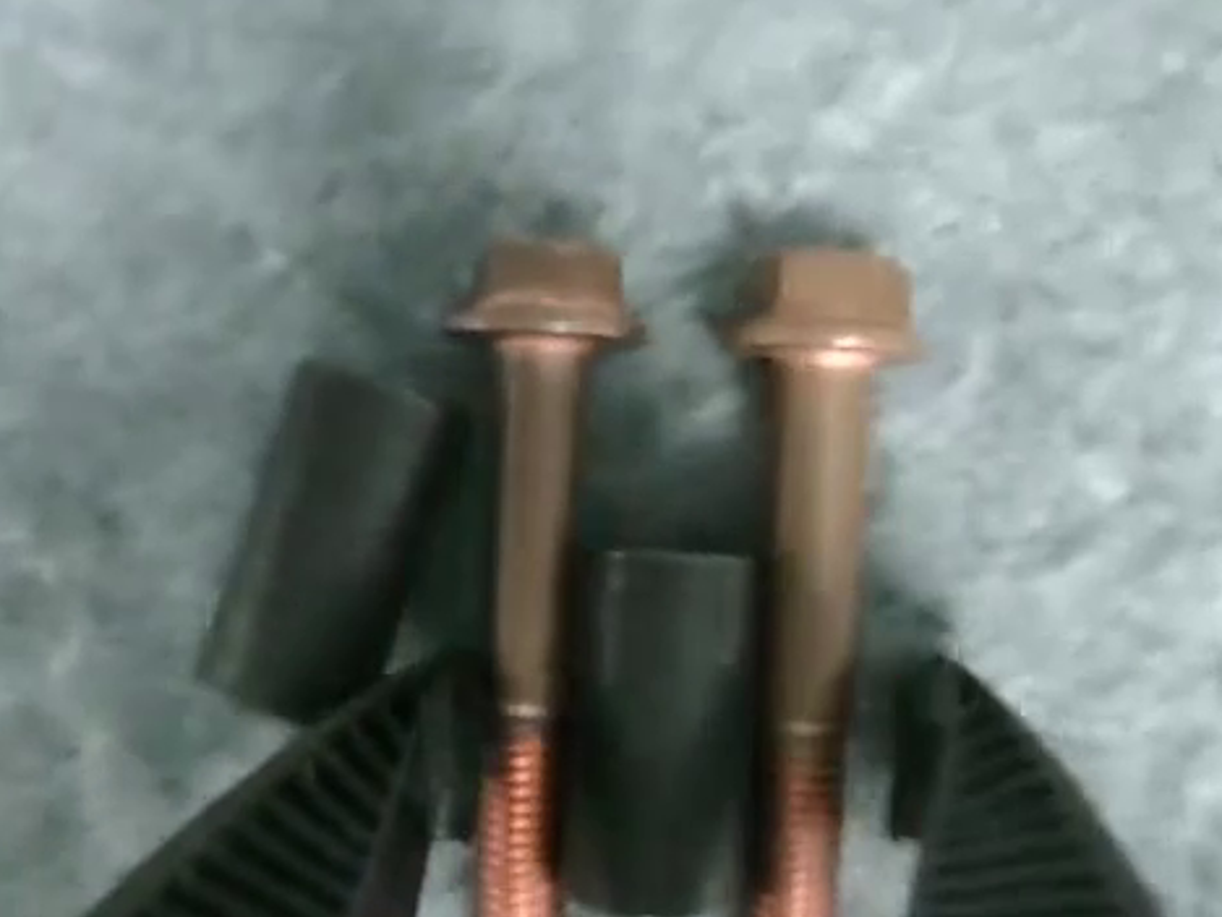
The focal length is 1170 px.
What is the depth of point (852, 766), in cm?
11.9
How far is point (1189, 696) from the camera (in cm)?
11.6
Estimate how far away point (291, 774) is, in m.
0.099
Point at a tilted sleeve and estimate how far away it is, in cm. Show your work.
Location: (325, 539)
Endpoints: (269, 715), (386, 388)
Size in the image = √((386 - 269)² + (715 - 388)²) = 347 px
Real size ≈ 3.3 cm
Depth = focal length · real size / size in the image = 1170 · 3.3 / 347 = 11.1 cm
